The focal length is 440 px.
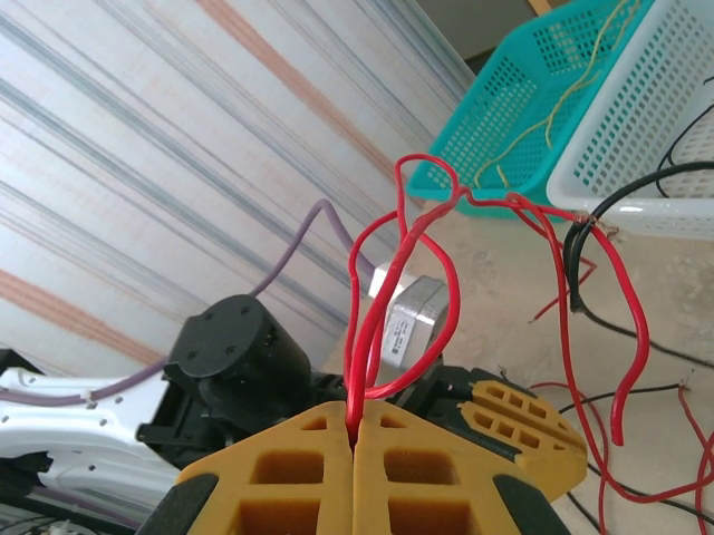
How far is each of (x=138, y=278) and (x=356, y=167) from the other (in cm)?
42.9

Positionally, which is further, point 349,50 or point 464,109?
point 349,50

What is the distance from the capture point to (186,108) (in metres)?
0.694

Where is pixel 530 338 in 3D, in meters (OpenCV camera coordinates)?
(0.198, 0.082, 0.492)

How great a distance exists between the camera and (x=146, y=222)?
69.0 centimetres

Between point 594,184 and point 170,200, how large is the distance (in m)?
0.598

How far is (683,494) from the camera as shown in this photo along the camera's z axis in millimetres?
318

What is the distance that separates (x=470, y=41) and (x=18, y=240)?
290.7cm

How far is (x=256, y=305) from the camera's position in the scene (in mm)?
254

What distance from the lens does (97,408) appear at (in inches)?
13.27

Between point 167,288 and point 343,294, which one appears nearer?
point 167,288

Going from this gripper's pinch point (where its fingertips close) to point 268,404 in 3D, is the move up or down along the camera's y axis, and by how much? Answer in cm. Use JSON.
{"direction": "down", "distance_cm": 4.5}

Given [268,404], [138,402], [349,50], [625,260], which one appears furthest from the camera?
[349,50]

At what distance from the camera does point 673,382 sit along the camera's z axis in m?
0.362

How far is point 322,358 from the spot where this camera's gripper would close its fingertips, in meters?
0.780

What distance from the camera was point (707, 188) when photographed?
0.426m

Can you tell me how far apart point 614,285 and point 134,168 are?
2.191ft

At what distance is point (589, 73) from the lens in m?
0.639

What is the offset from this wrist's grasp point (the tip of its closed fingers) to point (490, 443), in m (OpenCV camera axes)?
(0.065, 0.053, 0.118)

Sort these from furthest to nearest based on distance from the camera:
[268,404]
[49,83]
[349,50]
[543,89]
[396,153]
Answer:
1. [396,153]
2. [349,50]
3. [543,89]
4. [49,83]
5. [268,404]

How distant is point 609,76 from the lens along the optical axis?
0.475 m

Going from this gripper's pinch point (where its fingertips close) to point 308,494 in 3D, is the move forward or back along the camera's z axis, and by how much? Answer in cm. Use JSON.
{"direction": "back", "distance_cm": 3.4}

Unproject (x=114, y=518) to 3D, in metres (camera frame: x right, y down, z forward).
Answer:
(-0.345, 0.366, 0.627)

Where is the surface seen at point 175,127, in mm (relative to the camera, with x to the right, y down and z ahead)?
(-282, -217, 691)

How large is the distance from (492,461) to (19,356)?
47.5 cm

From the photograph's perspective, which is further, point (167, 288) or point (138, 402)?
point (167, 288)

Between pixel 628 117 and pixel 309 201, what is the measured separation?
1.666 feet
